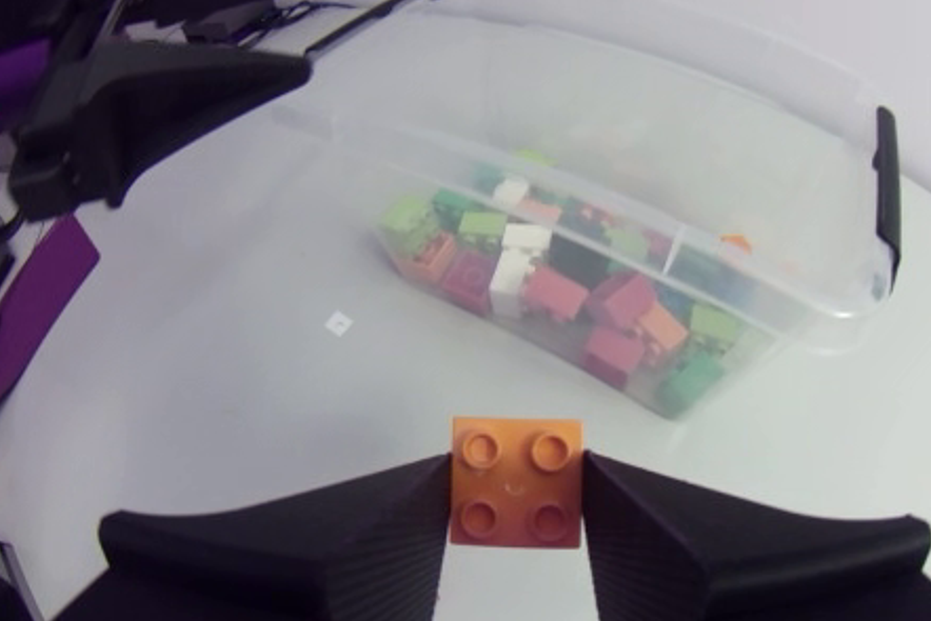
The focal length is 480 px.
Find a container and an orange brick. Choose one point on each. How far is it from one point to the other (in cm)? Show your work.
Container: at (826, 302), depth ≈ 11.6 cm
Orange brick: at (517, 485), depth ≈ 10.1 cm
Gap across the image ≈ 9.7 cm
Depth gap = 11.6 − 10.1 = 1.5 cm
Distance = √(gap across the image² + depth gap²) = √(9.7² + 1.5²) = 9.8 cm
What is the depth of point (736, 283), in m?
0.13
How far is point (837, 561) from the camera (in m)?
0.04
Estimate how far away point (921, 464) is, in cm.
25.1
